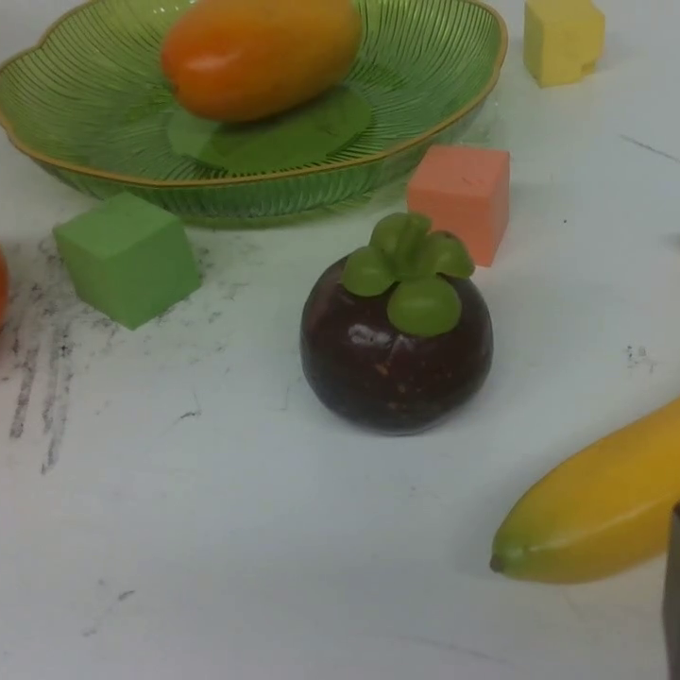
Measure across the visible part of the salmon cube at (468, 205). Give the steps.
True span ≈ 4.4 cm
Edge pixels: (406, 203), (508, 207)
Apparent span = √((508 − 406)² + (207 − 203)²) = 102 px
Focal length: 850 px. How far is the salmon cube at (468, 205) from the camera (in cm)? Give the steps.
Distance = focal length × true span / apparent span = 850 × 4.4 / 102 = 36.7 cm
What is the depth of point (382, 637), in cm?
23.7
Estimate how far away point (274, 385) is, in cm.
31.1
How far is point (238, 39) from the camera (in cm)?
40.9
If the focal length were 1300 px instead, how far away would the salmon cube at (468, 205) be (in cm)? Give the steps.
Distance = focal length × true span / apparent span = 1300 × 4.4 / 102 = 56.1 cm
